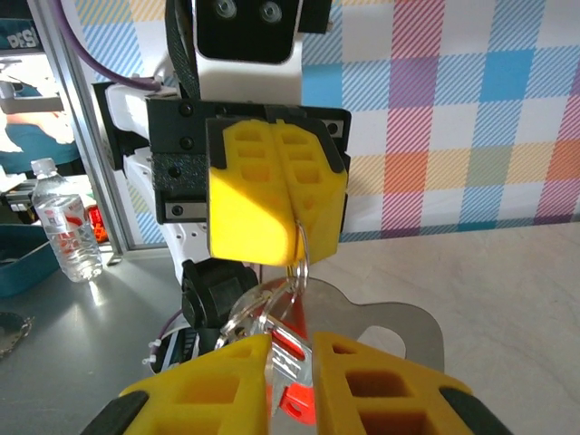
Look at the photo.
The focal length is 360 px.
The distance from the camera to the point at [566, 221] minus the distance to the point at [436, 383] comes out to 741 millimetres.
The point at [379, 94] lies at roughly 654 millimetres from the camera.
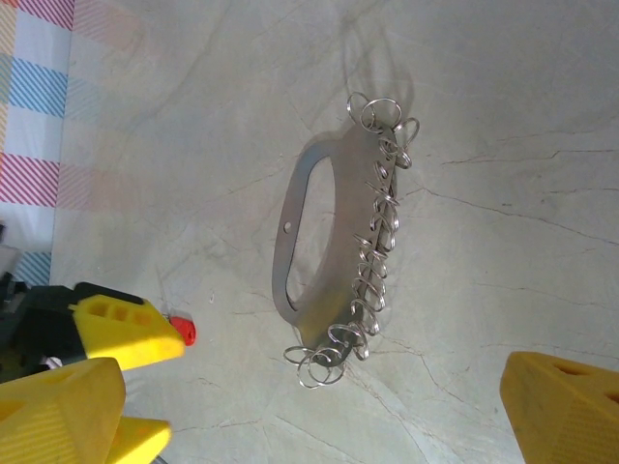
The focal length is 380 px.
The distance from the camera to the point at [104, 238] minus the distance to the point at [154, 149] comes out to 83 millimetres.
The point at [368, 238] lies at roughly 221 millimetres from the camera.
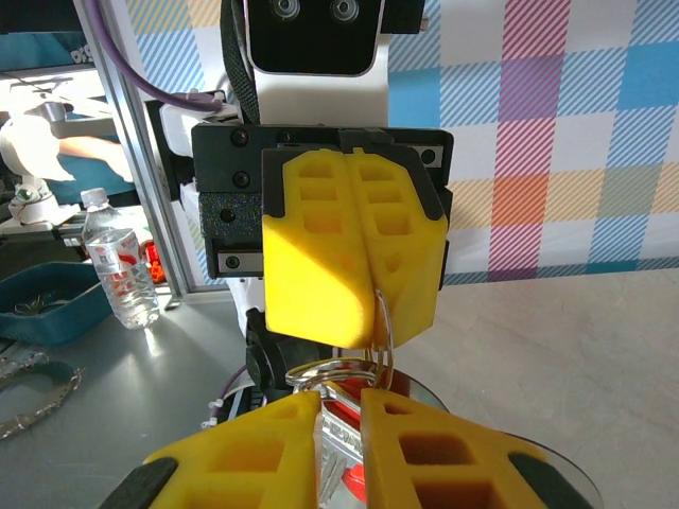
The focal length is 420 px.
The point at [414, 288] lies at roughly 98 millimetres from the camera.
